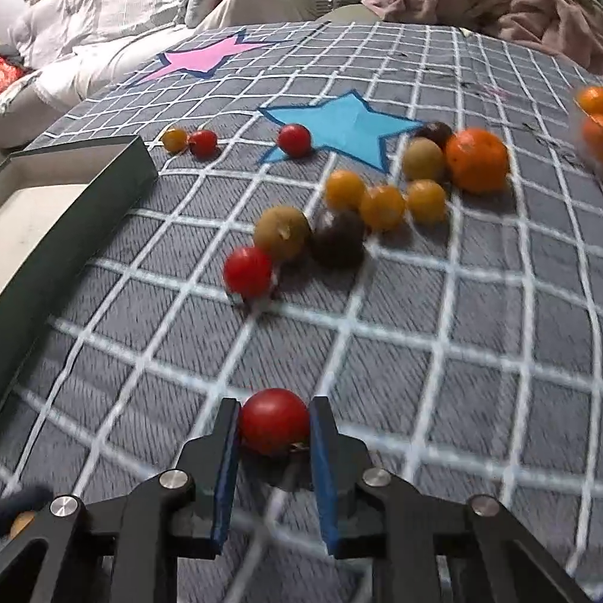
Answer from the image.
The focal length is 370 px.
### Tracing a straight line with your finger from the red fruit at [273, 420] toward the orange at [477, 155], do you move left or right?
Right.

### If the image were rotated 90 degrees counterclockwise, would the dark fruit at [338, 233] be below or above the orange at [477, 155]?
Below.

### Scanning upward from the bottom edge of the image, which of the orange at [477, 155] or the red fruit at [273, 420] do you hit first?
The red fruit.

